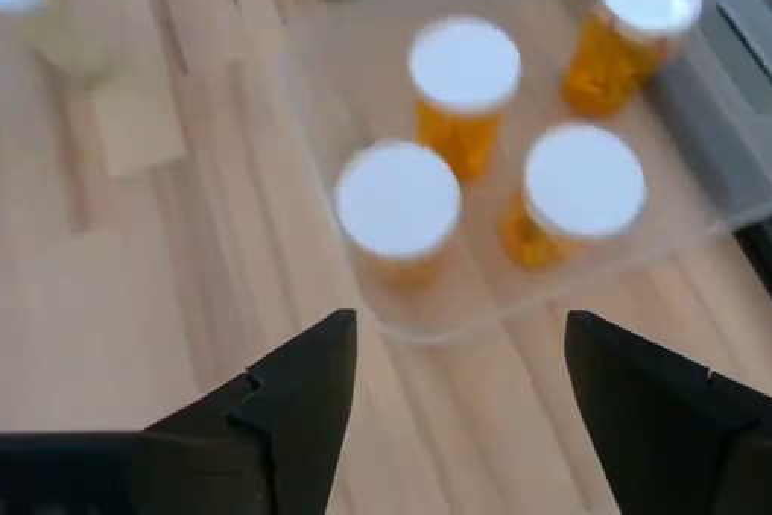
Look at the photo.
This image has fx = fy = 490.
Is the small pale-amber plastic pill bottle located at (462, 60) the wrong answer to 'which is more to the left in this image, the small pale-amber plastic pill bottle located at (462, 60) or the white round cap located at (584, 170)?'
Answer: No.
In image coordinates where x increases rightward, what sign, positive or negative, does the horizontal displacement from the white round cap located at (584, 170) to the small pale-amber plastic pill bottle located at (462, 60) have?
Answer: Negative.
